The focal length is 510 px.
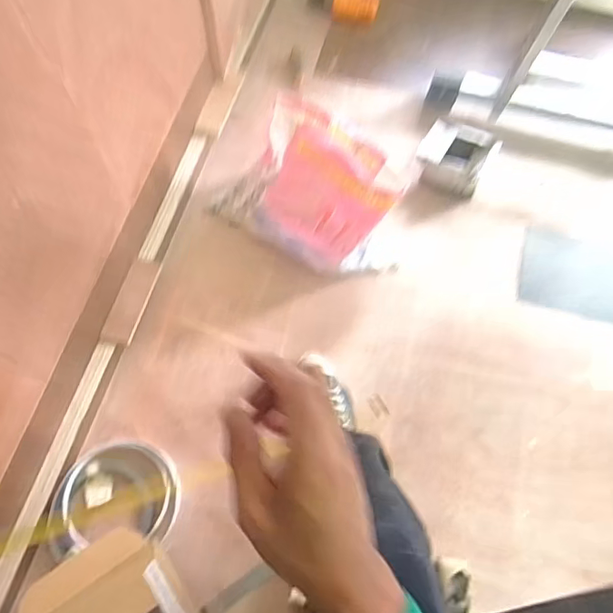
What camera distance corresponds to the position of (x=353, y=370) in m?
1.020

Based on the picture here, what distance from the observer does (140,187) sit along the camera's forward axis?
39.54 inches

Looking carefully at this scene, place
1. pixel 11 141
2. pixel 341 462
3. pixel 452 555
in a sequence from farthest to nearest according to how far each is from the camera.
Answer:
1. pixel 452 555
2. pixel 11 141
3. pixel 341 462

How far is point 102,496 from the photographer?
0.913 metres

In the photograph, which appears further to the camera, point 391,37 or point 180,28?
point 391,37

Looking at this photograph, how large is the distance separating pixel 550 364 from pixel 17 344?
38.21 inches

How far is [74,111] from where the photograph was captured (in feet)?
2.449

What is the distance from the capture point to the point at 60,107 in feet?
2.331

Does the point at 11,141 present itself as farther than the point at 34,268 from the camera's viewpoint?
No

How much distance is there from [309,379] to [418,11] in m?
1.404

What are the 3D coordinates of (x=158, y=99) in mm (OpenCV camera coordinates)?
(-285, -398, 981)

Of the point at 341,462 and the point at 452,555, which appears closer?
the point at 341,462

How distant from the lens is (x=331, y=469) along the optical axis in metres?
0.314

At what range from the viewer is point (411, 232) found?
3.699ft

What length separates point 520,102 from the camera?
1.318 m

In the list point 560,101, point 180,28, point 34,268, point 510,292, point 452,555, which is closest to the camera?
point 34,268

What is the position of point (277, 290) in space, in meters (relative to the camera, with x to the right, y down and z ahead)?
(-0.061, -0.034, 1.084)

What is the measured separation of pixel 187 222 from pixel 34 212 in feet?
1.443

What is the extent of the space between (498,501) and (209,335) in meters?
0.636

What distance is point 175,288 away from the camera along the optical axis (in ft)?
3.500

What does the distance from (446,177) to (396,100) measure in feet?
0.948

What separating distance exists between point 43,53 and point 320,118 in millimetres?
599

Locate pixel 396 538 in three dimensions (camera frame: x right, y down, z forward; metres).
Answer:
(0.080, 0.205, 0.451)
